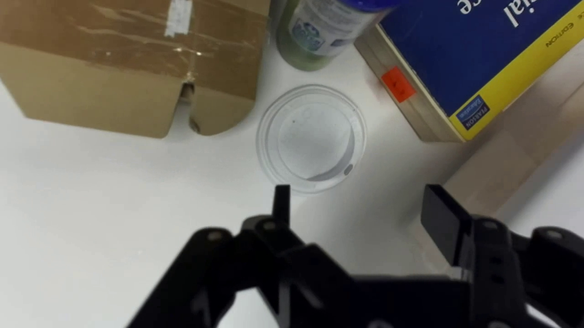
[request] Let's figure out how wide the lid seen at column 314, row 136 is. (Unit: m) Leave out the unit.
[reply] 0.09
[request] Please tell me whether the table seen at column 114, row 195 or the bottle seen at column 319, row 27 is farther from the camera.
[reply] table
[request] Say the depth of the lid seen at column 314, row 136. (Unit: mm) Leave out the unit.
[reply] 279
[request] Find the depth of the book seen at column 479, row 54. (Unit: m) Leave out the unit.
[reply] 0.25
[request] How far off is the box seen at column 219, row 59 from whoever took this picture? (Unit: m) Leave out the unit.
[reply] 0.21
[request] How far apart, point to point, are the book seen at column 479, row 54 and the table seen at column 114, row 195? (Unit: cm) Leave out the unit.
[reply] 30
